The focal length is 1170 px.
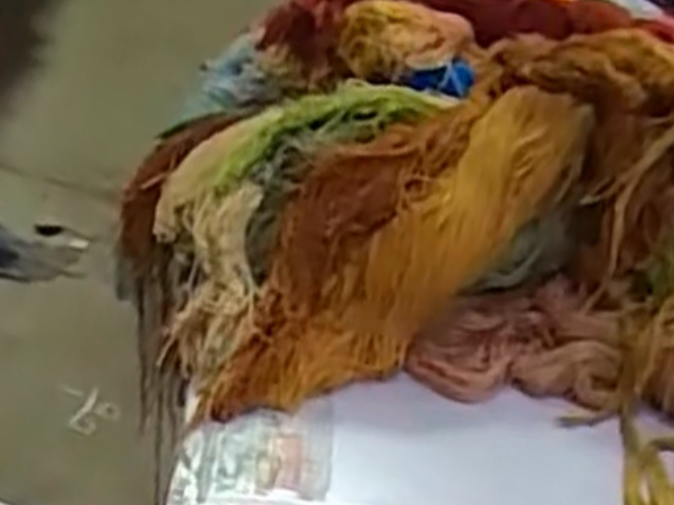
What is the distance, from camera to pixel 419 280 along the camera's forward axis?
71.7cm

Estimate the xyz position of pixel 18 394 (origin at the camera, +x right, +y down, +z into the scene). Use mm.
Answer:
(-458, 204, 1703)

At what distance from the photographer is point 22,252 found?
74.49 inches

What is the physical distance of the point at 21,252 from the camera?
189.8cm

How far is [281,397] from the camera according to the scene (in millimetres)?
667

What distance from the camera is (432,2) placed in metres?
1.006

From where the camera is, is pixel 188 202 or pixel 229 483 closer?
pixel 229 483

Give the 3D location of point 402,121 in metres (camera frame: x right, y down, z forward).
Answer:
(0.044, -0.088, 0.779)

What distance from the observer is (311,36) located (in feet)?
3.186

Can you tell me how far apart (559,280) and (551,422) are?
0.340 feet

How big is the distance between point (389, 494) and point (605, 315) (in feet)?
0.640

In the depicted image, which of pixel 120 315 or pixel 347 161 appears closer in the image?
pixel 347 161

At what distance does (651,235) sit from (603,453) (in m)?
0.147

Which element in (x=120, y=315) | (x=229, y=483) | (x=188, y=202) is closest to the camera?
(x=229, y=483)

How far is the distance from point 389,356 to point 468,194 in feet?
0.391

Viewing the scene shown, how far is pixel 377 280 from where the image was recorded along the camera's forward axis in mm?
723

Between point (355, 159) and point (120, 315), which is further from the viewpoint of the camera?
point (120, 315)

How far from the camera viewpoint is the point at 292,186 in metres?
0.734

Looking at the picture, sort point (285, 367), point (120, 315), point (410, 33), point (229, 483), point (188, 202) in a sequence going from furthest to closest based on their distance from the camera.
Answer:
point (120, 315) > point (410, 33) > point (188, 202) > point (285, 367) > point (229, 483)

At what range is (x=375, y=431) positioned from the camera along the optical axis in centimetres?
66.9

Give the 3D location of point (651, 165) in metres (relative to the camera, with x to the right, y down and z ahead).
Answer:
(0.192, -0.053, 0.704)

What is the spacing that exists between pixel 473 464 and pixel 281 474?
0.108 metres

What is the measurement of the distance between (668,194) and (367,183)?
0.186m
